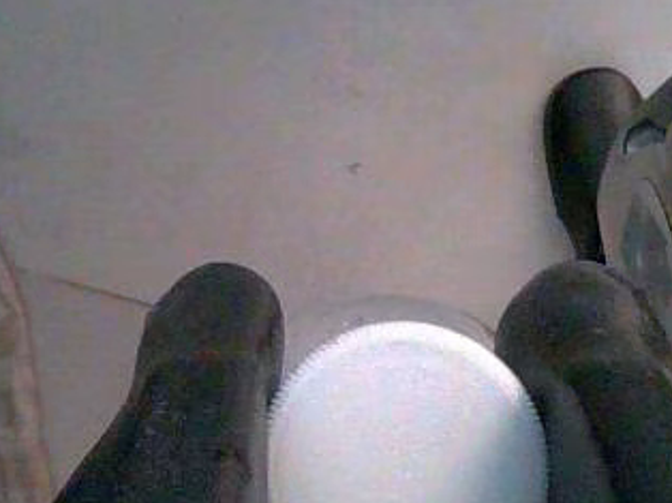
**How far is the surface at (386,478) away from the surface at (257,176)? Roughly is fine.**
56cm

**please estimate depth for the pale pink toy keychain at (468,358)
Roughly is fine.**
not visible

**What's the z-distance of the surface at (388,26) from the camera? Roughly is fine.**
60cm

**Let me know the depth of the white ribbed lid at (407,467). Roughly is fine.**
8cm

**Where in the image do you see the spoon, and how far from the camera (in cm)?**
not visible

